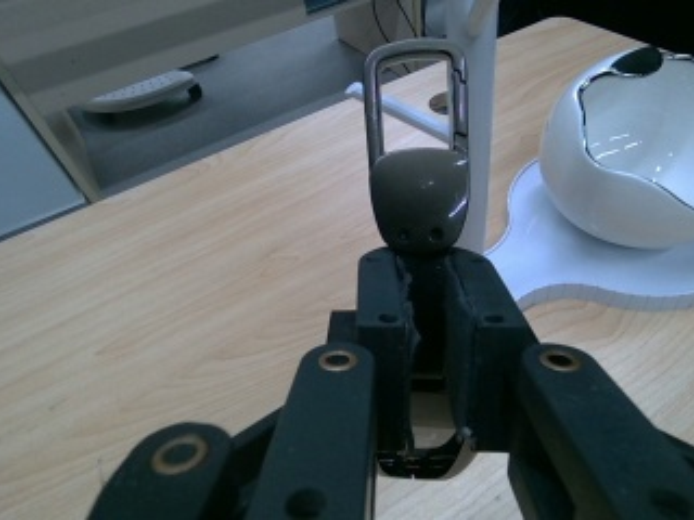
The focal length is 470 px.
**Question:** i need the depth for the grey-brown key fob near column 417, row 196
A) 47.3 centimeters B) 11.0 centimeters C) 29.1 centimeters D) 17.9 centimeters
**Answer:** B) 11.0 centimeters

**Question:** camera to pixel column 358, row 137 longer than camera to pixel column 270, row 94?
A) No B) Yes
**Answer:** A) No

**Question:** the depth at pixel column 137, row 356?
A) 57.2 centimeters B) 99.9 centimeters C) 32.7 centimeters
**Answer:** C) 32.7 centimeters

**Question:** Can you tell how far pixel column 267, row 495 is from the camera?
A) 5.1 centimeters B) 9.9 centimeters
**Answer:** A) 5.1 centimeters

